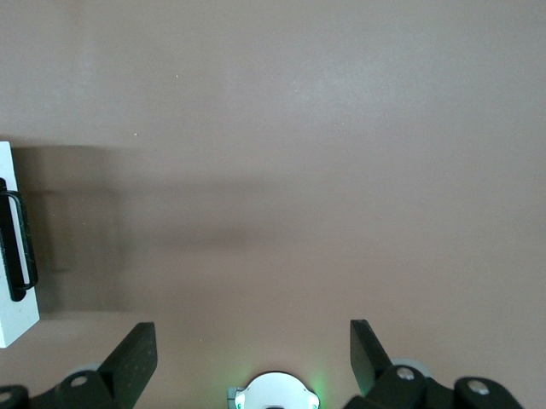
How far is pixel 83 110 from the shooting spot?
0.62 metres

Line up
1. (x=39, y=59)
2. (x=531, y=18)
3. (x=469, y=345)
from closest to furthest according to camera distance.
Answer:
(x=531, y=18), (x=39, y=59), (x=469, y=345)

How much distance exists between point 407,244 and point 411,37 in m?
0.38

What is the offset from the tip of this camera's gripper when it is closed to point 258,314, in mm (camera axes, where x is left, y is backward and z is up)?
(24, -541, -174)

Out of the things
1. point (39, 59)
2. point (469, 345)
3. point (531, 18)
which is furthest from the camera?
point (469, 345)

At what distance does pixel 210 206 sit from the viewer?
655 mm

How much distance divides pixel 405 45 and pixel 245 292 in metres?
0.56

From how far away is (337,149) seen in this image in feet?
2.03

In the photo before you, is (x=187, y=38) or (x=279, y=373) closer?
(x=187, y=38)

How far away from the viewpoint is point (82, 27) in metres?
0.59

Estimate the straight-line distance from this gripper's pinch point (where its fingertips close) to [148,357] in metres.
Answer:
0.05

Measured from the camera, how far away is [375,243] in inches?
25.87

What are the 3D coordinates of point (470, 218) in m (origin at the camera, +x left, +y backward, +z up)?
(-0.380, -0.637, -0.025)

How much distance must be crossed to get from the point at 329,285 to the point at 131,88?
544 millimetres

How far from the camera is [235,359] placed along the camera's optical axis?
73.3 cm

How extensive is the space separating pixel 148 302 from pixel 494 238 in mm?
723

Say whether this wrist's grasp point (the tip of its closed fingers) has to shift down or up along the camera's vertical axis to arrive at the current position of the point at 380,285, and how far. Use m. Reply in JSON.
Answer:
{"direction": "down", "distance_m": 0.105}

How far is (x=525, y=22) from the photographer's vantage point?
55.7cm

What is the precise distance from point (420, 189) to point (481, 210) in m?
0.13

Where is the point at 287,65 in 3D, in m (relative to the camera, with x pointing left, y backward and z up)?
(-0.023, -0.589, 0.252)

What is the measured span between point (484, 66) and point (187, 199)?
0.59 m

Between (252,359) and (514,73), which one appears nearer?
(514,73)

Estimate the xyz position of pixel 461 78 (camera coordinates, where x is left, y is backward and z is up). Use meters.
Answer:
(-0.332, -0.581, 0.226)

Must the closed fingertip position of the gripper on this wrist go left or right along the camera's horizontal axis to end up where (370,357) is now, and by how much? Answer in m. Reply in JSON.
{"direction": "right", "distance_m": 0.045}

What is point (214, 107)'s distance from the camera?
0.61 meters

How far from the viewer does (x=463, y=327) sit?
2.264ft

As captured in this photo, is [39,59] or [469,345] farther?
[469,345]
